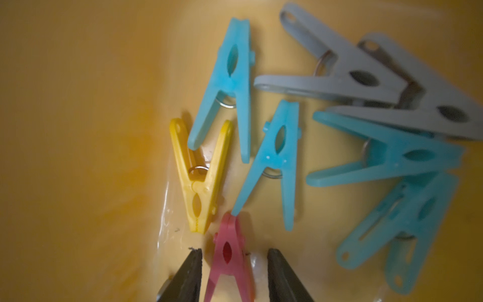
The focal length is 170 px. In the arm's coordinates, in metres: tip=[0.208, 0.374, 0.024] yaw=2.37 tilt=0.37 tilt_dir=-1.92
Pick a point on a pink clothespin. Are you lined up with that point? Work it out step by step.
Pink clothespin: at (228, 263)
Where the gripper would land: (235, 256)
Error right in the image ≈ -0.003 m
Error up in the image ≈ 0.000 m
Image right, in the arm's axes = (cos(yaw), sin(yaw)) = (cos(2.37), sin(2.37)) = (-0.717, 0.697)
Image up, in the arm's axes = (-sin(yaw), cos(yaw)) = (-0.697, -0.717)
Move = error right × image right + error up × image up = -0.003 × (-0.717, 0.697) + 0.000 × (-0.697, -0.717) = (0.002, -0.002) m
Goal = tip + move = (0.208, 0.374) + (0.002, -0.002) = (0.210, 0.372) m
Distance to move = √(0.002² + (-0.002)²) = 0.003 m
Lined up (within 0.02 m)? 0.003 < 0.02, so yes
